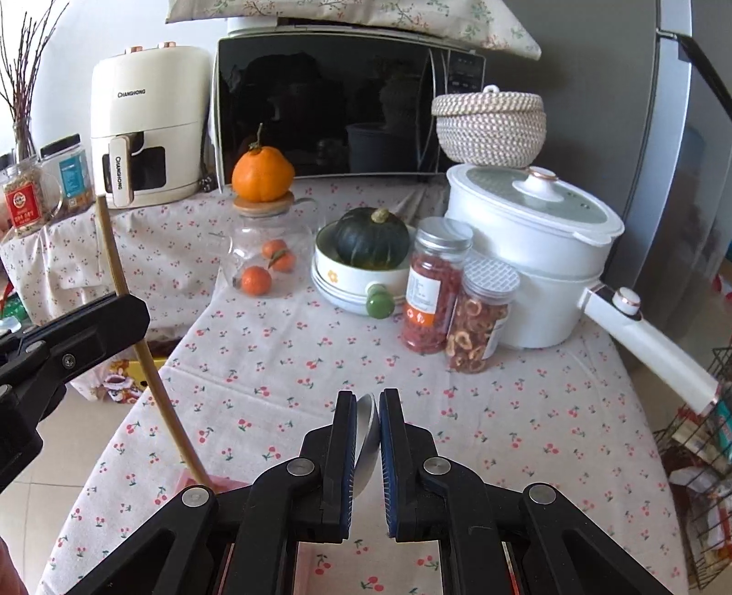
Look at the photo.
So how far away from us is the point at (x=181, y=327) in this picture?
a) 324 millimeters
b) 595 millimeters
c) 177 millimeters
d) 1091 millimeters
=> b)
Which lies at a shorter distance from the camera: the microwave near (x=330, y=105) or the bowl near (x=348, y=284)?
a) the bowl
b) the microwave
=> a)
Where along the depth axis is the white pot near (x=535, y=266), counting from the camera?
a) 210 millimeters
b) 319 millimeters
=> b)
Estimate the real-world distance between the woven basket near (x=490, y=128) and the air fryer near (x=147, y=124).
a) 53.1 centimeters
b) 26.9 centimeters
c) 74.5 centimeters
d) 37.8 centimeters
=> a)
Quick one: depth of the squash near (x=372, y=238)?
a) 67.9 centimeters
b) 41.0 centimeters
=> b)
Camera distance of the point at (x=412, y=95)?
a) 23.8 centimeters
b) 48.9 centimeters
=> b)
